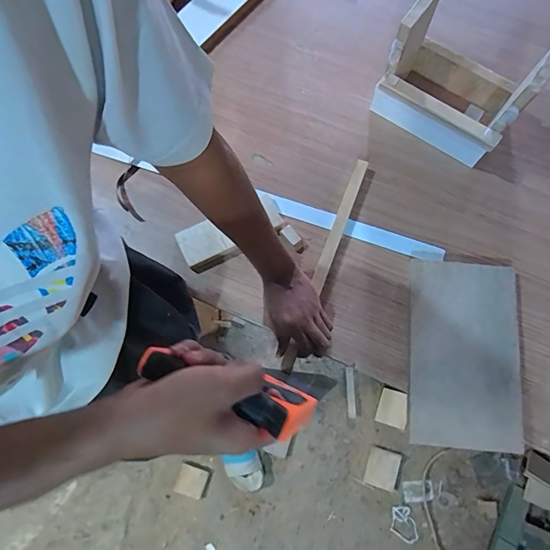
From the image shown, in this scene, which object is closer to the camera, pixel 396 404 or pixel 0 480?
pixel 0 480

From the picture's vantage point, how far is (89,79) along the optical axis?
0.805 ft

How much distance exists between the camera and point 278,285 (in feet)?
1.899

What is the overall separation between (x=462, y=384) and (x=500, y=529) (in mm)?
897

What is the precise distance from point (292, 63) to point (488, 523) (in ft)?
4.278

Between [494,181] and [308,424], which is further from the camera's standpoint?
[308,424]

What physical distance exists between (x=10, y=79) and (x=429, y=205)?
603mm

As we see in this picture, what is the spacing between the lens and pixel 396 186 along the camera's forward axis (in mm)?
677

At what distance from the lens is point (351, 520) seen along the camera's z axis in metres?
1.203

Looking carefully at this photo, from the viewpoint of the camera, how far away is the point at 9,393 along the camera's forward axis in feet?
1.232

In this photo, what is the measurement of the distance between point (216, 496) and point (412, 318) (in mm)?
970

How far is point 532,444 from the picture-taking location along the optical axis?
0.572 meters

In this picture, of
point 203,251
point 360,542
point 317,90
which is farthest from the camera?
point 360,542

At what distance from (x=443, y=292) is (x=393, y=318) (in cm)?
8.4

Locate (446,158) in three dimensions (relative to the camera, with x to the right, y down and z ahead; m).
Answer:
(0.286, -0.195, 0.688)

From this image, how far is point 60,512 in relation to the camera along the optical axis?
1.239m

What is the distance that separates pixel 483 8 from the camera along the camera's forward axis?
2.571ft

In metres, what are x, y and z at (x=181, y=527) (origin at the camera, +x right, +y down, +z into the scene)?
(-0.279, 0.751, 1.225)

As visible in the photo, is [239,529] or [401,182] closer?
[401,182]

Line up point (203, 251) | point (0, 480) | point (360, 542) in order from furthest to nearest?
point (360, 542) → point (203, 251) → point (0, 480)

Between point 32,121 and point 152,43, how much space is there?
0.099 meters

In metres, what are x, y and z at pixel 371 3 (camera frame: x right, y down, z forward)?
(0.177, -0.500, 0.760)

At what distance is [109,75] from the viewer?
0.825 ft
